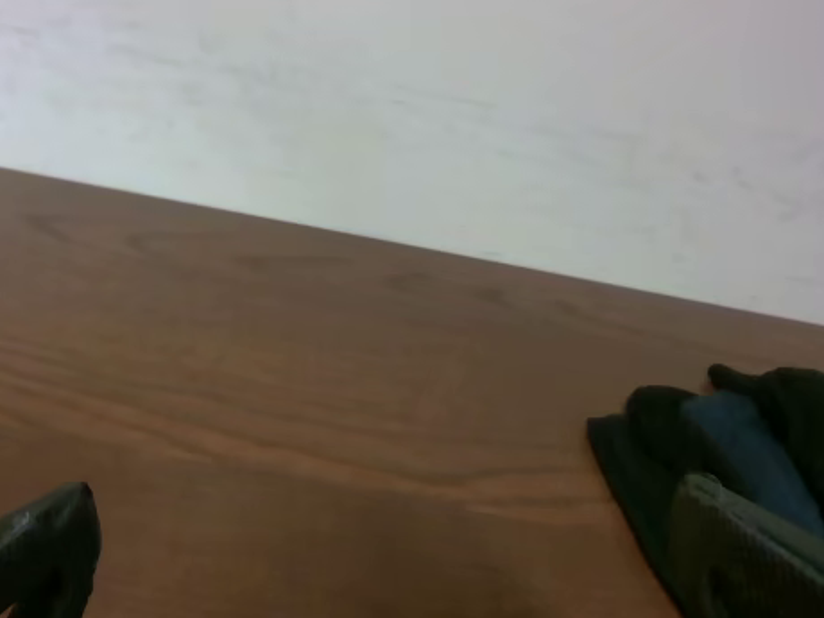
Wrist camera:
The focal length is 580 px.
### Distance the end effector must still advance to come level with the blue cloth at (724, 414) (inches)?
10.4 in or so.

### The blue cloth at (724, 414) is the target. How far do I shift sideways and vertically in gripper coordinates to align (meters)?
It's 0.238 m right and 0.158 m down in the gripper's frame.

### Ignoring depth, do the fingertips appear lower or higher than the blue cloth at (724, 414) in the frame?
The fingertips are lower in the frame.

